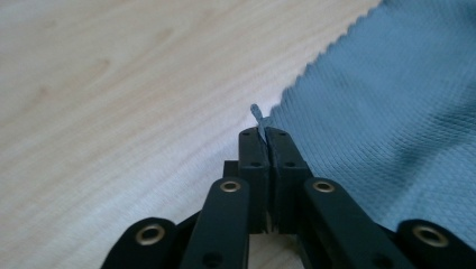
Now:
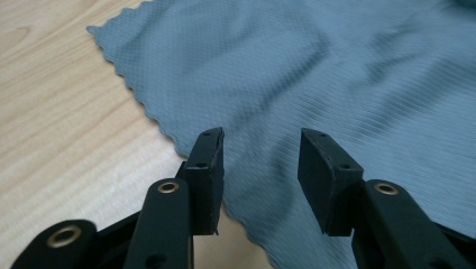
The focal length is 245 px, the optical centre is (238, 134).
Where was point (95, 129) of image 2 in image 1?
[175, 175]
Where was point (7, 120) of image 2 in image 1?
[90, 158]
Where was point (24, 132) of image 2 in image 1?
[106, 173]
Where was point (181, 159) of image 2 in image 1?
hidden
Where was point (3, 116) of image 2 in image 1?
[87, 153]
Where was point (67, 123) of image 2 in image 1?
[147, 166]
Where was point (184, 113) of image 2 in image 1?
hidden
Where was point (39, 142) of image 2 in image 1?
[121, 185]
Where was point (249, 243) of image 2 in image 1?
out of view
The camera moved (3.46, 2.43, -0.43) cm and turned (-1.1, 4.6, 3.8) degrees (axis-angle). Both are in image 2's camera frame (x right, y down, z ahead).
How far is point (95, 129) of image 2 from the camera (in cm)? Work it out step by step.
Same point in image 1: (175, 175)
Lens distortion: small
Corrected for the turn = (175, 175) rotated by (1.1, -4.6, -3.8) degrees = (157, 176)
Parallax in x = 157 - 95 = 62 px
Pixels from centre = 157 - 238 = -81 px
Depth = (focal length * move right - pixels from centre * move ahead) / parallax = (245 * 3.46 - (-81) * (-0.43)) / 62 = (847.7 - 34.83) / 62 = 812.87 / 62 = 13.1 cm
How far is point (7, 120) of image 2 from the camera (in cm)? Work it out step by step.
Same point in image 1: (90, 158)
Lens distortion: small
Corrected for the turn = (90, 158) rotated by (1.1, -4.6, -3.8) degrees = (64, 165)
Parallax in x = 64 - 7 = 57 px
Pixels from centre = 64 - 238 = -174 px
Depth = (focal length * move right - pixels from centre * move ahead) / parallax = (245 * 3.46 - (-174) * (-0.43)) / 57 = (847.7 - 74.82) / 57 = 772.88 / 57 = 13.6 cm
